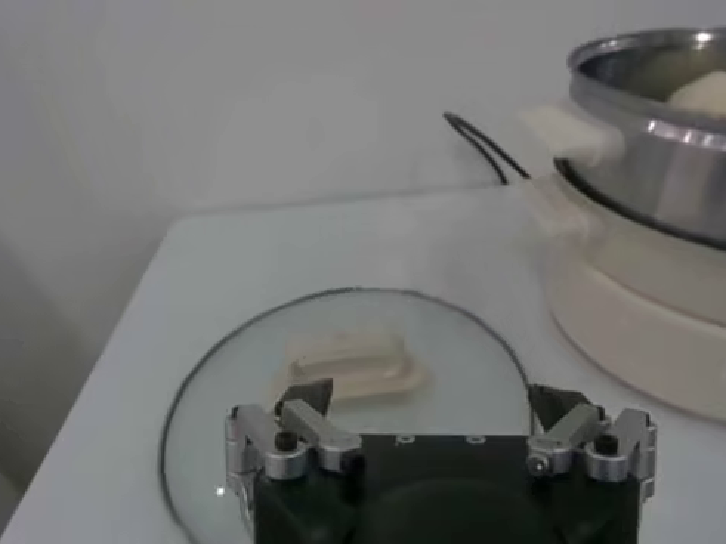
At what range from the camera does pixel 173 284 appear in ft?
1.78

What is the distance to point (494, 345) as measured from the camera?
0.42m

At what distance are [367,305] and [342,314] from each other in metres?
0.03

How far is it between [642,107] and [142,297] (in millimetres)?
490

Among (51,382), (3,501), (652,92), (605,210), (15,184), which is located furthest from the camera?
(51,382)

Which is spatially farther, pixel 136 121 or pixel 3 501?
pixel 3 501

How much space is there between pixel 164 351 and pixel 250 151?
283mm

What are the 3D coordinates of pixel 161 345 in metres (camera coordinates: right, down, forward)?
(-0.185, 0.068, 0.467)

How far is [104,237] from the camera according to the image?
2.209ft

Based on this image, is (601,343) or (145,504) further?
(601,343)

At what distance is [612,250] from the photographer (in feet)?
1.10

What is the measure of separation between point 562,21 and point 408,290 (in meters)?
0.37

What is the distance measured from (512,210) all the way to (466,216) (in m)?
0.07

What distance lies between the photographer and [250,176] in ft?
2.12

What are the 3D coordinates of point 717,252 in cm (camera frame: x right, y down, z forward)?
(21.5, -1.2, 27.4)

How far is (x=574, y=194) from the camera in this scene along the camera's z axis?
13.77 inches

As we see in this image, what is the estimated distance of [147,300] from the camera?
0.53 meters

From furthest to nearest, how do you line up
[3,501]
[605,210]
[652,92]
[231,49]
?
[3,501] → [231,49] → [652,92] → [605,210]

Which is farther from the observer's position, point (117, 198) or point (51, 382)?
point (51, 382)

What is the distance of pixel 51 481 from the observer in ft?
1.18

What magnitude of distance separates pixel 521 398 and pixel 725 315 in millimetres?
154

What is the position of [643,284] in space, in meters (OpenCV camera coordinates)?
(0.199, 0.009, 0.327)

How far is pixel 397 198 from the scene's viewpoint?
0.67 meters
